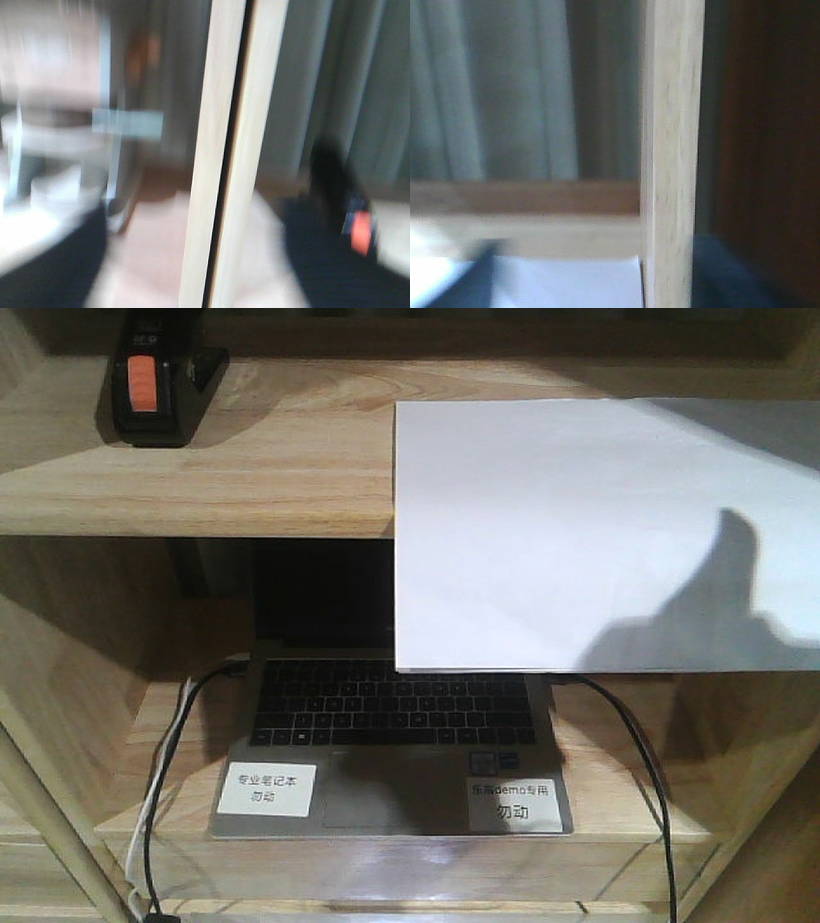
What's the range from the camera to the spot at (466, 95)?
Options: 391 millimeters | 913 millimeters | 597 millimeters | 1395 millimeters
597 millimeters
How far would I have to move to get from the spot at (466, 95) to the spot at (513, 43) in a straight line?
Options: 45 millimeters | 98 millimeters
98 millimeters
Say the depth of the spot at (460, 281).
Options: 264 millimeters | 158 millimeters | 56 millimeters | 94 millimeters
94 millimeters
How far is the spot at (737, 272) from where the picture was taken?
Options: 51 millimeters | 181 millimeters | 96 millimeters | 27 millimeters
96 millimeters
